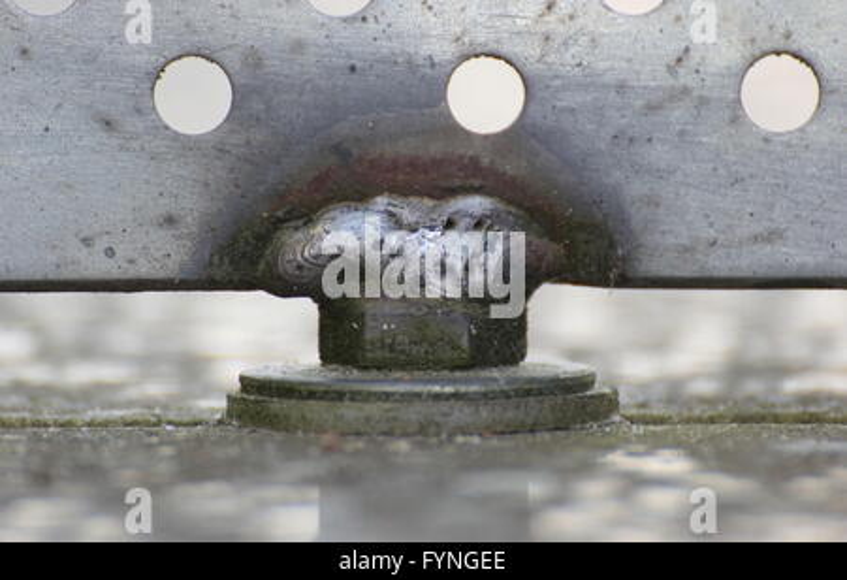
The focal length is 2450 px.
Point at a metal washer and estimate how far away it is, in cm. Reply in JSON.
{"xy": [422, 402], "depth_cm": 22.5}
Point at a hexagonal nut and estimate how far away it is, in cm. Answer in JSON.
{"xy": [418, 336], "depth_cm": 23.0}
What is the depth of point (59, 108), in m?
0.240
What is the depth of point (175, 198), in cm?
24.0
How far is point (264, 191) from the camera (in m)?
0.239
